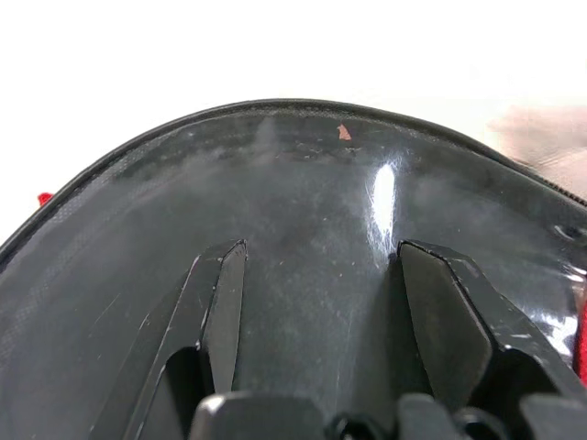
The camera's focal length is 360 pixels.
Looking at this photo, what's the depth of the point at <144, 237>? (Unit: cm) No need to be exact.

The camera is 12 centimeters from the point at <144, 237>.

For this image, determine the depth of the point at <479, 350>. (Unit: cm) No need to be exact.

Looks like 6 centimeters.

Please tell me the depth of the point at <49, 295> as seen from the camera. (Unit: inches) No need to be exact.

It's about 4 inches away.

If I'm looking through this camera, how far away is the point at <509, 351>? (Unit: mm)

It's 59 millimeters away.

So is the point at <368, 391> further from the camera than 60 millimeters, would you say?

yes

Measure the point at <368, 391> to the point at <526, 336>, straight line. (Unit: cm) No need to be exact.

I get 4 centimeters.

